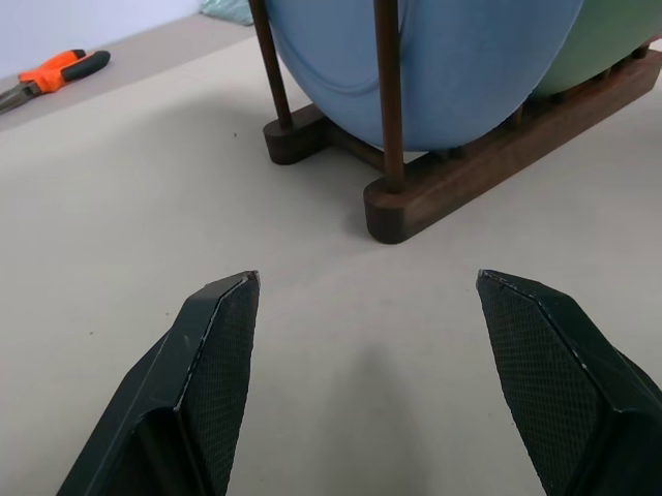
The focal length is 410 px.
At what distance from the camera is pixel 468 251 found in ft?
0.577

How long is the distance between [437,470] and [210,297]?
0.078 metres

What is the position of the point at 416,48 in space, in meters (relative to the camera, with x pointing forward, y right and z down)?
(0.133, 0.028, -0.067)

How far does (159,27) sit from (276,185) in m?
0.482

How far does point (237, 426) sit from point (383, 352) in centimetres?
7.1

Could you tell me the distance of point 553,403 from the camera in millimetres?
70

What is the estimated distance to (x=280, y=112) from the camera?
0.228 metres

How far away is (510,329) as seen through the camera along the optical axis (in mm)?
87

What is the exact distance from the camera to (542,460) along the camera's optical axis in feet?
0.243

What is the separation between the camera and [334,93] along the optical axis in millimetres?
184

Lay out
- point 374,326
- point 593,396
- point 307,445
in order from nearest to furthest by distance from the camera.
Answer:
point 593,396
point 307,445
point 374,326

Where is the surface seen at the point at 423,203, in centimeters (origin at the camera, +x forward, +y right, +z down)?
(17.7, 4.0, -2.1)

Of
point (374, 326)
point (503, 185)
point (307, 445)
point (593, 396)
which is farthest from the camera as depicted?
point (503, 185)

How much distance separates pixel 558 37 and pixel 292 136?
142 mm

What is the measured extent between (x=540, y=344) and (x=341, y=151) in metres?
0.198

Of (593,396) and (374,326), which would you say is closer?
(593,396)

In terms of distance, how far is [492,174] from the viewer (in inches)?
7.77

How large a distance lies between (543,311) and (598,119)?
8.43 inches

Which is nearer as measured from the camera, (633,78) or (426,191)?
(426,191)

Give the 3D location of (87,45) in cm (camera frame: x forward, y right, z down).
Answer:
(52.5, -31.9, -26.9)

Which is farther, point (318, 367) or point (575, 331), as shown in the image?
point (318, 367)

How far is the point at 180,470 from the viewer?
0.062 m

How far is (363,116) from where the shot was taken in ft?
0.577
